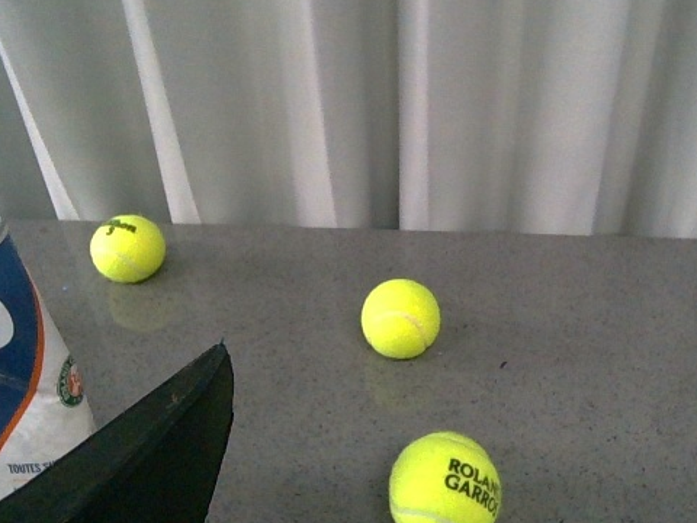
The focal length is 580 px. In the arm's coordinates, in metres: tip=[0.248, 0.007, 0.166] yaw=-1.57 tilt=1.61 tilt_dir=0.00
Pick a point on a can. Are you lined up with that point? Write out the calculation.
Can: at (3, 368)
Where the gripper would land if it went straight down: below the picture
Gap right in the picture ≈ -0.196 m
Gap up in the picture ≈ 0.121 m
Picture right, in the arm's axes = (cos(yaw), sin(yaw)) = (cos(-1.57), sin(-1.57)) = (0.001, -1.000)
Picture up, in the arm's axes = (-sin(yaw), cos(yaw)) = (1.000, 0.001)
Move = gap right × picture right + gap up × picture up = -0.196 × (0.001, -1.000) + 0.121 × (1.000, 0.001) = (0.121, 0.196) m
Goal = tip + move = (0.248, 0.007) + (0.121, 0.196) = (0.369, 0.203) m
Length of the move = √(0.121² + 0.196²) = 0.230 m
Lined up (within 0.02 m)? 0.230 ≥ 0.02, so no
